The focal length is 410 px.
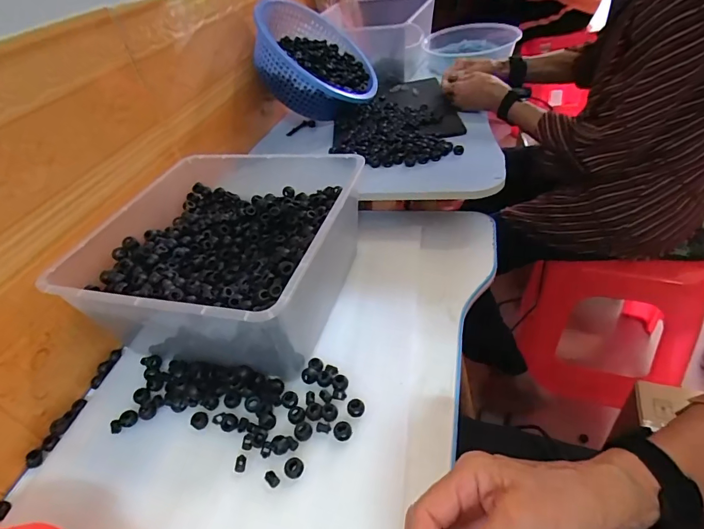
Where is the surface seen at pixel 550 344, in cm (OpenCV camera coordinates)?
(43.6, 17.6, 89.8)

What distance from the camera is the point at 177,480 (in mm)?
398

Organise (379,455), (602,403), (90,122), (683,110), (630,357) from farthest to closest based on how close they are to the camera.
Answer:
(630,357)
(602,403)
(683,110)
(90,122)
(379,455)

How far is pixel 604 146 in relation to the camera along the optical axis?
633 mm

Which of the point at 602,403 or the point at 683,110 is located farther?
the point at 602,403

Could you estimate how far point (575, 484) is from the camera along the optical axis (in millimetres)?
237

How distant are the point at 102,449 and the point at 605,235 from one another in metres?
0.814

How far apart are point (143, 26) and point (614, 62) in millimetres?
683

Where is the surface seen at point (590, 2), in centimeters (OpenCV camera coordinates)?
(100.1, -109.8, 171.7)

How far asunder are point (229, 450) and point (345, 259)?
0.988 ft

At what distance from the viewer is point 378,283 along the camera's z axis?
58.3 centimetres

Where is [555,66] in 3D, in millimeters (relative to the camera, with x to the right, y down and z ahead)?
(435, -424, 877)

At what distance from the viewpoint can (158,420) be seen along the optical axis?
448 millimetres

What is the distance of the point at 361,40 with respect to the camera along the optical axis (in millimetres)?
1076

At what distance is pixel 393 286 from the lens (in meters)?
0.576

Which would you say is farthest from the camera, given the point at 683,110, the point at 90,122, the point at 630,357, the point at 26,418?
the point at 630,357

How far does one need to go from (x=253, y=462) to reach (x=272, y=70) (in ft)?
2.261

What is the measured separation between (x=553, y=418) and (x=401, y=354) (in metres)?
0.719

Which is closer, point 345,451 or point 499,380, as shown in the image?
point 345,451

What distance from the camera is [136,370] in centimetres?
50.5

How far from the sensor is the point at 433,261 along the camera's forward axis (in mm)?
603

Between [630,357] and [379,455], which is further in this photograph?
[630,357]

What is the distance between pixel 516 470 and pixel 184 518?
297 mm
